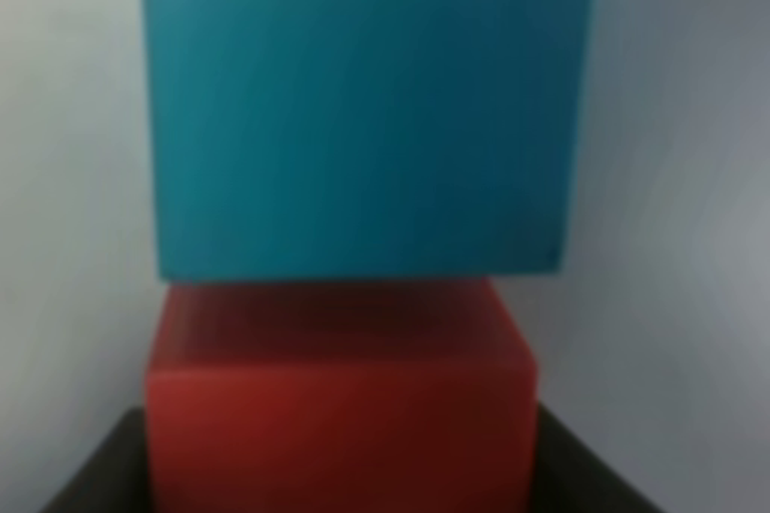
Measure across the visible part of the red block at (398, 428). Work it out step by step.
Real size ≈ 4.1 cm
Endpoints: (146, 428), (536, 428)
Size in pixels = 536 − 146 = 390 px
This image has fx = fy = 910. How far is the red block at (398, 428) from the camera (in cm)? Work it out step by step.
Depth = focal length × real size / size in pixels = 910 × 4.1 / 390 = 9.6 cm
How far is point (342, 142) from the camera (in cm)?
8.7
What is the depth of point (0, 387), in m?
0.138
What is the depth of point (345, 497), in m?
0.096
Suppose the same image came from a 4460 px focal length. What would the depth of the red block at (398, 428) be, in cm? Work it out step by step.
Depth = focal length × real size / size in pixels = 4460 × 4.1 / 390 = 46.9 cm
